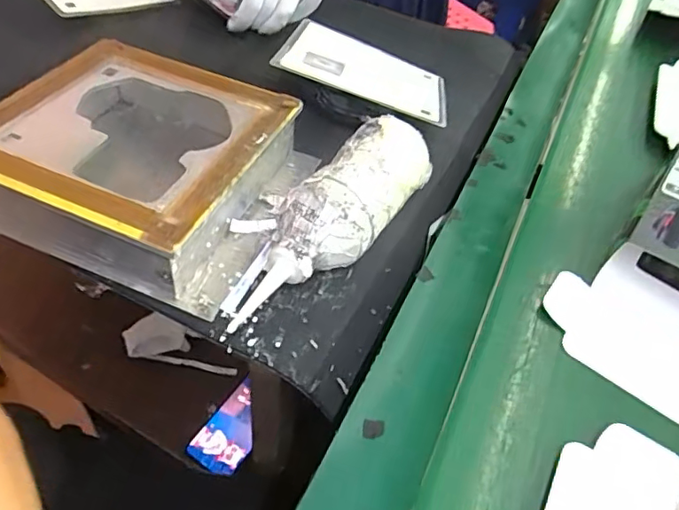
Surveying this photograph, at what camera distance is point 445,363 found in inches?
14.40

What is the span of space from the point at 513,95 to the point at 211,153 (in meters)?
0.351

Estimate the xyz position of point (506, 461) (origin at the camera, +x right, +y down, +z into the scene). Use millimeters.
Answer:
(97, 119, 325)

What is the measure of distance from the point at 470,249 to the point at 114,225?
0.850ft

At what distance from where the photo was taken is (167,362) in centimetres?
78.8

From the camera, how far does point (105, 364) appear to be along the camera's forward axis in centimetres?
77.7

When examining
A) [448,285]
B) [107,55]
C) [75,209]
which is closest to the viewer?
[75,209]

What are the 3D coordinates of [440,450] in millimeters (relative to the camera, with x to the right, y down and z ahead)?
(59, 114, 329)

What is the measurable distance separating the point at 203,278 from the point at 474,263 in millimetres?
205

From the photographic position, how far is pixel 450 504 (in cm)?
30.8

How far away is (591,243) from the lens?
1.416 ft

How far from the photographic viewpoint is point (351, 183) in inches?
15.48

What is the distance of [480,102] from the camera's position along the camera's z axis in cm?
57.9

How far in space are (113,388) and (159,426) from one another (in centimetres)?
9.0

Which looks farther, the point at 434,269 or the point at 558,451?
the point at 434,269

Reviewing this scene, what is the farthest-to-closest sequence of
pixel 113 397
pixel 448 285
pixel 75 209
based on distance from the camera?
pixel 113 397
pixel 448 285
pixel 75 209

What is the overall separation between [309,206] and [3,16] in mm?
506

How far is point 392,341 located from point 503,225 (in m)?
0.151

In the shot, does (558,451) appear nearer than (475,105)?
Yes

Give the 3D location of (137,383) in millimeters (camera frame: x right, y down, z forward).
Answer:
(-284, 180, 767)

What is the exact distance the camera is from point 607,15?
712mm

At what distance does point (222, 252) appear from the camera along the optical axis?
1.387ft

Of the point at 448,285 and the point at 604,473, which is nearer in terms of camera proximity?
the point at 604,473
